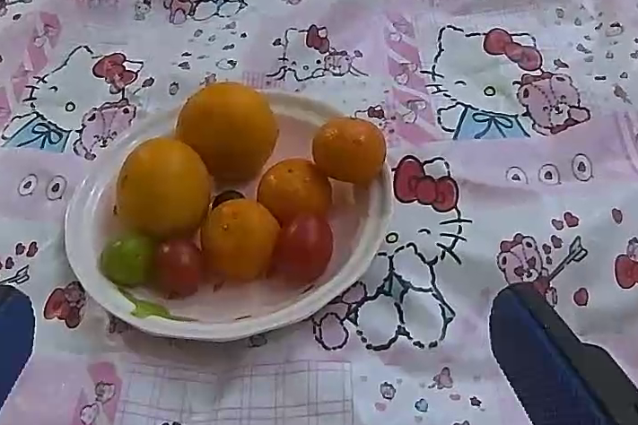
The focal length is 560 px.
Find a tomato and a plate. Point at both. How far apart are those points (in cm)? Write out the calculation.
Tomato: pixel (307, 241), depth ≈ 29.3 cm
Plate: pixel (231, 310), depth ≈ 28.8 cm
Offset in the image plane ≈ 5.5 cm
Depth offset = 29.3 − 28.8 = 0.5 cm
Distance = √(offset in the image plane² + depth offset²) = √(5.5² + 0.5²) = 5.5 cm
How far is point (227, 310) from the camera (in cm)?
28.9
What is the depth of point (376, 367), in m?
0.250
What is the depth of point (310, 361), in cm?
25.6
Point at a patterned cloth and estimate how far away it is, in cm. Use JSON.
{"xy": [631, 112], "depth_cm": 31.5}
